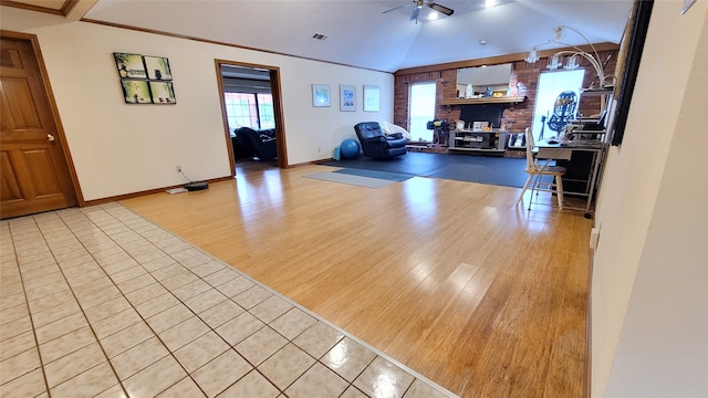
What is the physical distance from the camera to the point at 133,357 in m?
1.45

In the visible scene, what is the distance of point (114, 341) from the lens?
1561mm

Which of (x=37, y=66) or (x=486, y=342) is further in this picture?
(x=37, y=66)

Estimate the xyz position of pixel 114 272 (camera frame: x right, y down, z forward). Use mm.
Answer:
(-1861, 572, 2248)

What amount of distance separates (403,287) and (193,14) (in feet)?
15.5

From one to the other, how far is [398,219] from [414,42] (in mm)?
5948

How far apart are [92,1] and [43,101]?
1.57 meters

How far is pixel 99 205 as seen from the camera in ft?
13.4

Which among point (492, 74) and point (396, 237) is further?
point (492, 74)

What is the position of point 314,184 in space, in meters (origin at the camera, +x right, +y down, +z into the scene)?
(-0.67, -0.26, 4.97)

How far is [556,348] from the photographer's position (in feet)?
4.62

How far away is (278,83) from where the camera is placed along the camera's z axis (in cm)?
600

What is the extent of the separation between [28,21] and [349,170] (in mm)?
4788

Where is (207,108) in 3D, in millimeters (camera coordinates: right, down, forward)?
(-2537, -1561, 5008)

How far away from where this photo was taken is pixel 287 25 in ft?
16.6

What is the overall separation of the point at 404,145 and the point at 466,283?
19.4ft

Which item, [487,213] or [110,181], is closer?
[487,213]

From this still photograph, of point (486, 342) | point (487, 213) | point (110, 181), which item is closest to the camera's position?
point (486, 342)

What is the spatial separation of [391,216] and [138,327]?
2.39 m

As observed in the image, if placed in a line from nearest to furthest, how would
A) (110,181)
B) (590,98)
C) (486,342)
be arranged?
(486,342) → (110,181) → (590,98)

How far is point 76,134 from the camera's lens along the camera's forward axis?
12.6 feet

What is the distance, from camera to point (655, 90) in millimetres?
1012

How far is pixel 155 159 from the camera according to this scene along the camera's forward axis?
14.9ft
